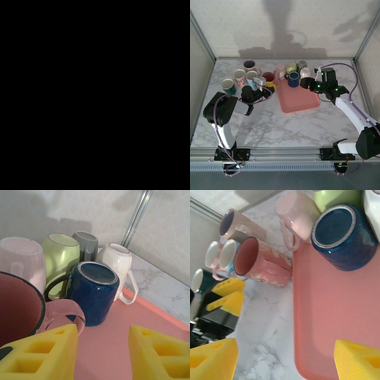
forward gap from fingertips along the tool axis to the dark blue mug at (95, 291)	128mm
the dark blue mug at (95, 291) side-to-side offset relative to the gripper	left 13mm
